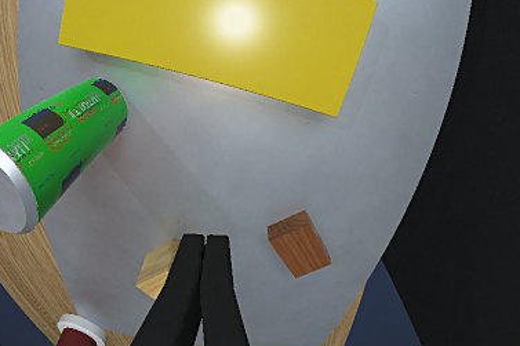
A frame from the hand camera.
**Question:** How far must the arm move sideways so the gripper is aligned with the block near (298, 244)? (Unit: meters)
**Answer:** right: 0.064 meters

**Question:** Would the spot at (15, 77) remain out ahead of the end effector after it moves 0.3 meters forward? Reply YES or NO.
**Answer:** NO

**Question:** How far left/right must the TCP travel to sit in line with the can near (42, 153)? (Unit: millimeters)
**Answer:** left: 82 millimeters

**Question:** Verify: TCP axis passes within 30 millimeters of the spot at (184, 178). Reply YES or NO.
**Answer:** NO

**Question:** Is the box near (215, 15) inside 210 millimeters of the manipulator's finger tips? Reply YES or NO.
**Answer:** YES

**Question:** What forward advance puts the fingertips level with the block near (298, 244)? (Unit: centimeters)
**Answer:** approx. 12.4 centimeters

